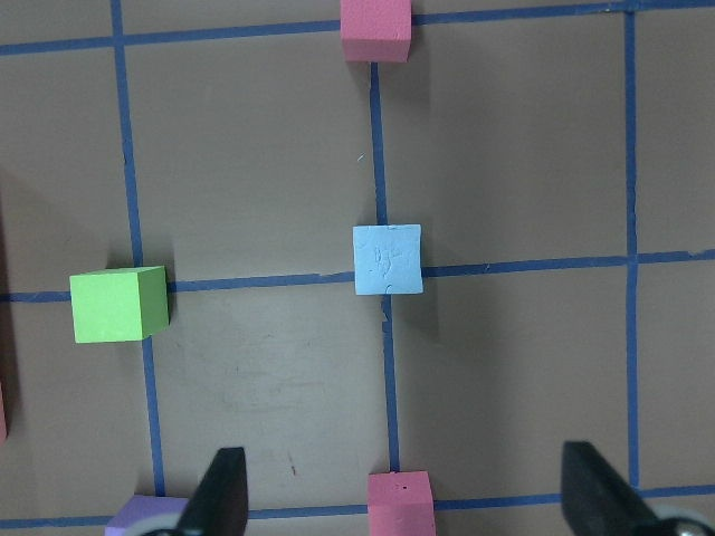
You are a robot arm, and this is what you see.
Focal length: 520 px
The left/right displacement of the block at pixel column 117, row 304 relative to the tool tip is 22.6 cm left.
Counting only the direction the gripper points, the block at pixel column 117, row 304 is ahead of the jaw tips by 28.9 cm.
